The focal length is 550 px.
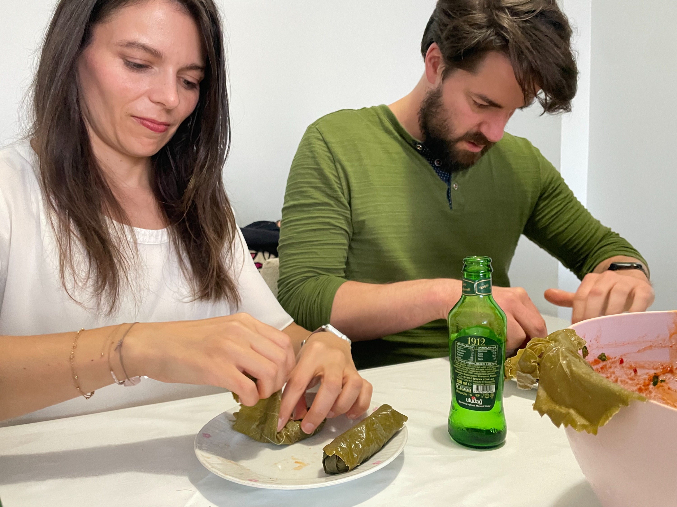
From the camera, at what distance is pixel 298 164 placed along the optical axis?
150 cm

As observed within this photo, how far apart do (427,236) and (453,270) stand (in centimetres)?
14

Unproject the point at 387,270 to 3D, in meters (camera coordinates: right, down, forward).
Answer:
(0.13, 0.05, 1.50)

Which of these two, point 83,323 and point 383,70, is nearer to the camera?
point 83,323

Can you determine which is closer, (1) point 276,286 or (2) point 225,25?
(1) point 276,286

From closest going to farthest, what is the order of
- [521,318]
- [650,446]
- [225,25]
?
[650,446] < [521,318] < [225,25]

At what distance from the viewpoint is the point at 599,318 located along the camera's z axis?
0.67 meters

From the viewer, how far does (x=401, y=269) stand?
4.89 feet

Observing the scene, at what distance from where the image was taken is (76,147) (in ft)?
3.67

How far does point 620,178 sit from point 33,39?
2921 millimetres

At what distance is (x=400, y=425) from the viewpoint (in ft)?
2.44

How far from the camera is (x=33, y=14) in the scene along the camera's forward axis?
2.48 m

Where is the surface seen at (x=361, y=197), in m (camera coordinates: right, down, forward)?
(0.06, -0.15, 1.47)

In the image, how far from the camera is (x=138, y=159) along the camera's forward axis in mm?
1253

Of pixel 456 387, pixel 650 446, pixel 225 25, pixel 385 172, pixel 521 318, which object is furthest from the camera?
pixel 225 25

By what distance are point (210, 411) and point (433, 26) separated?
114 centimetres

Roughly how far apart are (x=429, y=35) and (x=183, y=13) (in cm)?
69

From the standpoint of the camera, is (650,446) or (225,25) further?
(225,25)

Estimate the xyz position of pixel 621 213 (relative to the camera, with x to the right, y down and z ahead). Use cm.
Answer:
(147, -21, 287)

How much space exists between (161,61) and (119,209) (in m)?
0.32

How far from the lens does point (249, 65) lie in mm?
2842

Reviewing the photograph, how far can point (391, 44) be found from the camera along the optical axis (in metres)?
3.10

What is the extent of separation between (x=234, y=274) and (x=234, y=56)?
6.10 ft
